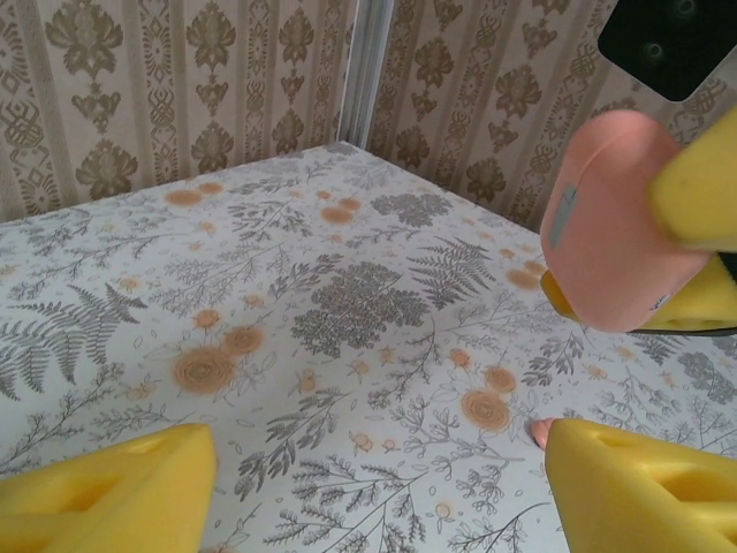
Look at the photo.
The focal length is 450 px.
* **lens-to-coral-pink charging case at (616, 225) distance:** 101 mm
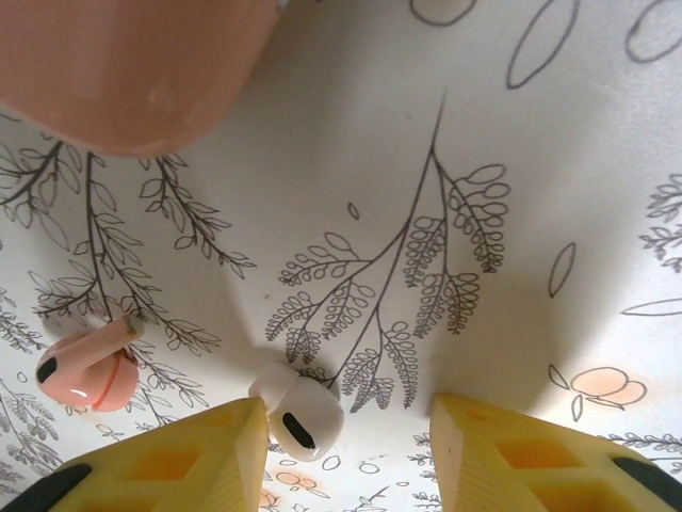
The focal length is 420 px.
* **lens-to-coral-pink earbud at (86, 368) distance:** 92 mm
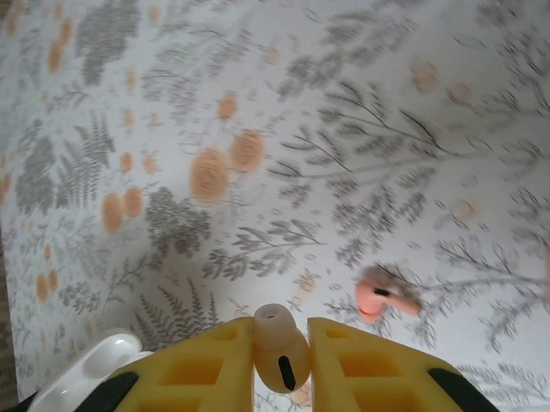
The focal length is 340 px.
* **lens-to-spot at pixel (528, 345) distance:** 141 mm
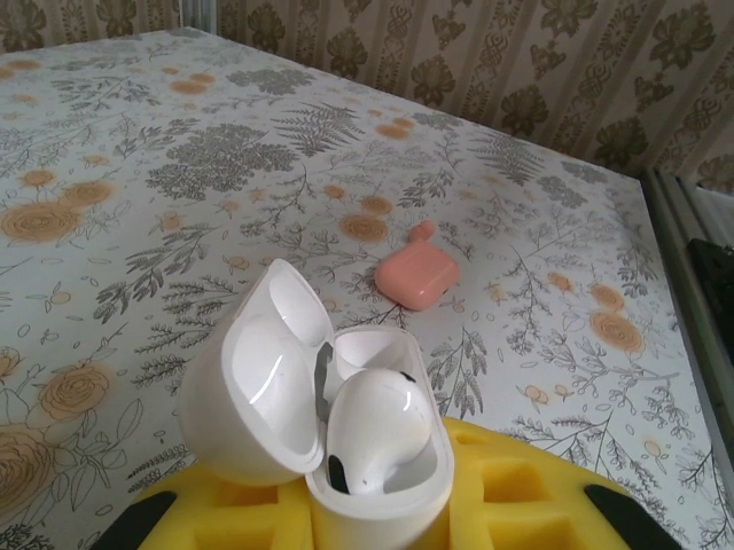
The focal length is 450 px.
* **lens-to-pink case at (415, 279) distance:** 291 mm
